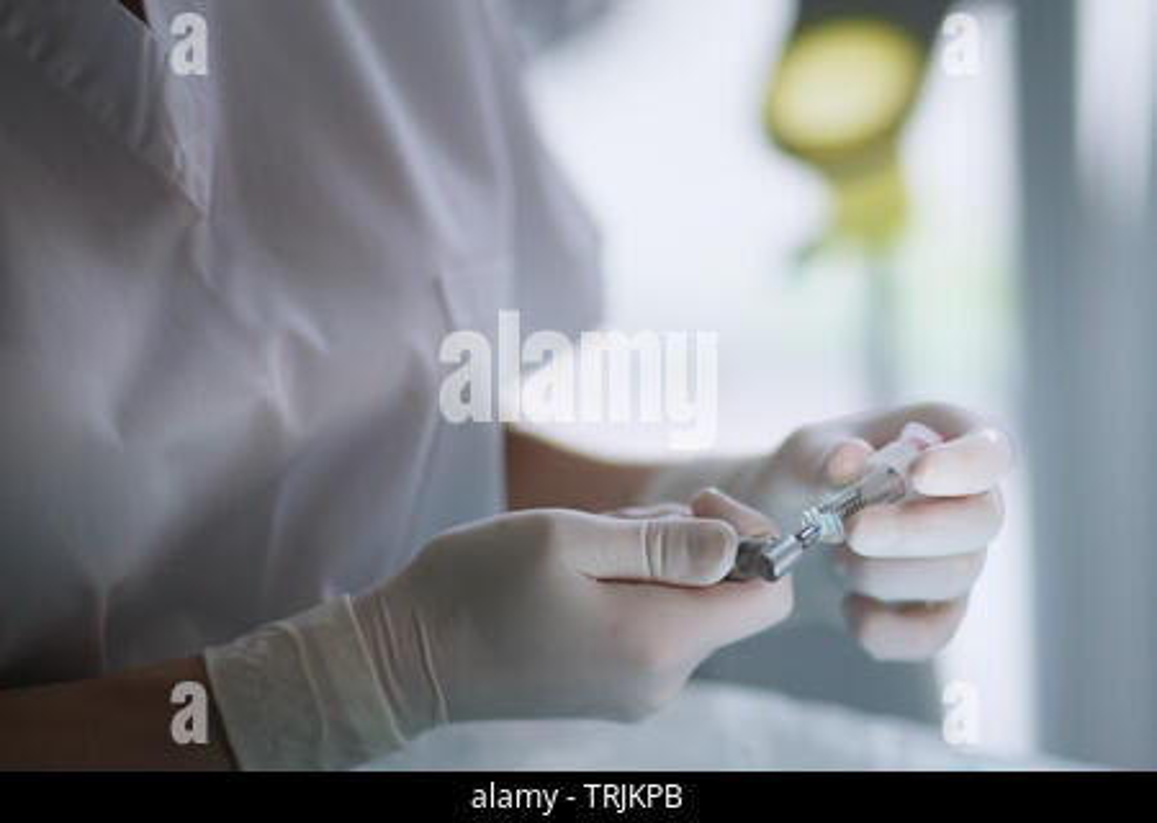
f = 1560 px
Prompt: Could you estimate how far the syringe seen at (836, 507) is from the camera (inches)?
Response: 20.8 inches

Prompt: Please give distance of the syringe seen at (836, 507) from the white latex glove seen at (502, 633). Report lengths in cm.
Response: 12.3 centimeters

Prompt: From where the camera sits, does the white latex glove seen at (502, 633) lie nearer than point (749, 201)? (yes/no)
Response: yes

